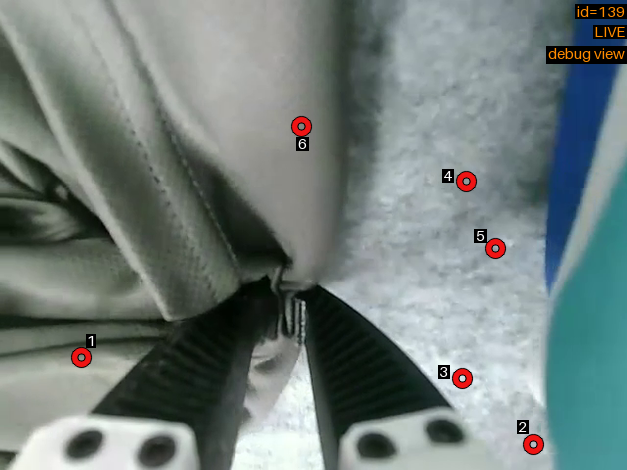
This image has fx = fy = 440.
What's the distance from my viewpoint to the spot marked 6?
Estimated at 92 millimetres.
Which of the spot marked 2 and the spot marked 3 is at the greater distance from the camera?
The spot marked 2 is farther.
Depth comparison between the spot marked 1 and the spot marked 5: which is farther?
The spot marked 1 is the farther one.
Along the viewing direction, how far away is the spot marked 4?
The camera is 95 millimetres from the spot marked 4.
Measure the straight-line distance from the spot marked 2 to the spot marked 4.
Close to 143 millimetres.
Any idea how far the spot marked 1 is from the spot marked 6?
My estimate is 103 millimetres.
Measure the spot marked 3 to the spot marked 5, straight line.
The distance is about 63 millimetres.
